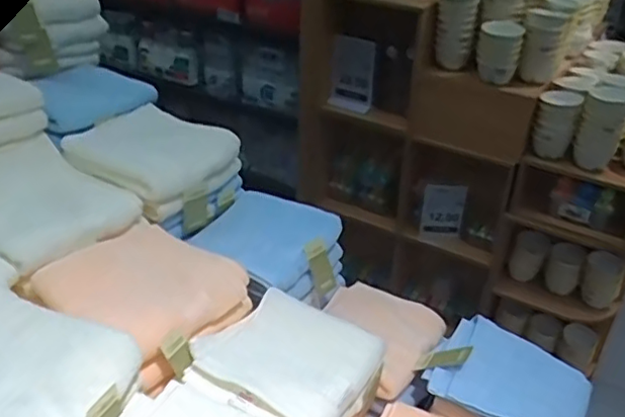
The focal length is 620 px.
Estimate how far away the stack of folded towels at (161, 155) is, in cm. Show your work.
Edge pixels: (61, 142), (240, 151)
Real span ~ 25.9 cm
Span in the image = sqrt((240 - 61)**2 + (151 - 142)**2) = 179 px
Depth = focal length * real span / span in the image = 620 * 25.9 / 179 = 89.7 cm
